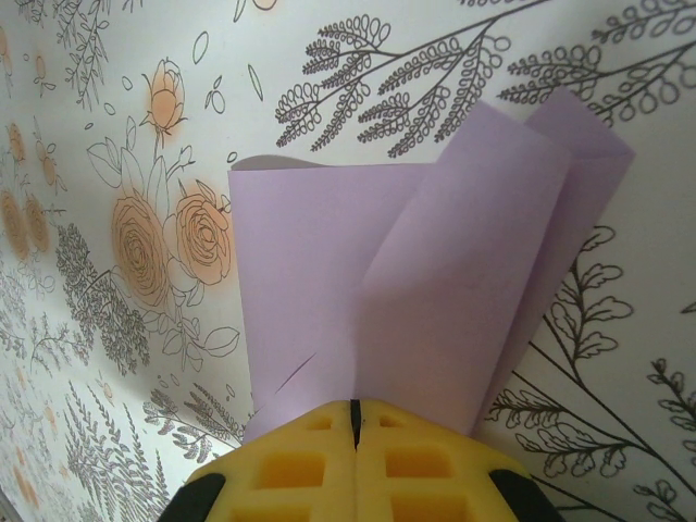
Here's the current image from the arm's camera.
### Of pixel [551, 255] and pixel [173, 131], is the latter farther from the camera? (yes/no)
yes

### depth from camera for pixel [250, 278]
I need it in mm.
109 mm

### Checking: how far is pixel [551, 255] from pixel [250, 278] (mm)?
72 mm

